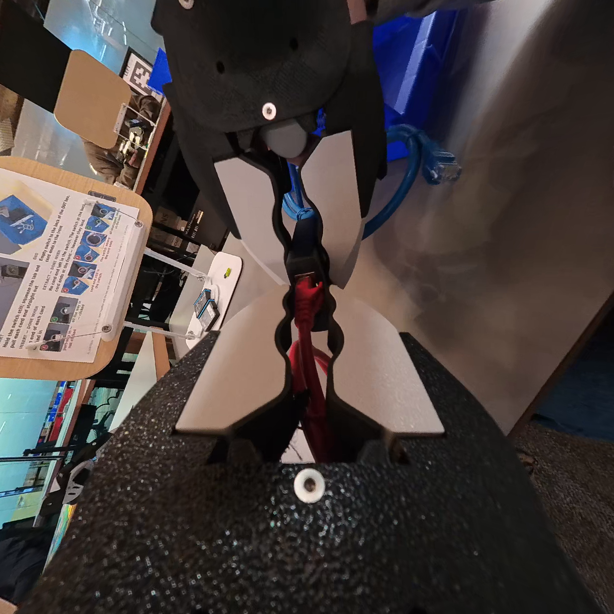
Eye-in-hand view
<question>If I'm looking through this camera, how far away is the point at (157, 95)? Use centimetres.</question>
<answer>~204.8 centimetres.</answer>
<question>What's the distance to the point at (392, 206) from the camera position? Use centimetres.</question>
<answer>~15.9 centimetres.</answer>
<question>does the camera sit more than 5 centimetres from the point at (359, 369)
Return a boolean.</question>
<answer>True</answer>
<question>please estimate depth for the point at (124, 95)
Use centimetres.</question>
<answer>~130.5 centimetres.</answer>
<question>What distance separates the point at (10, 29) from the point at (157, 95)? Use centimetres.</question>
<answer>~125.6 centimetres.</answer>
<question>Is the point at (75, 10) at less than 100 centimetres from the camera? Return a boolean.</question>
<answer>False</answer>
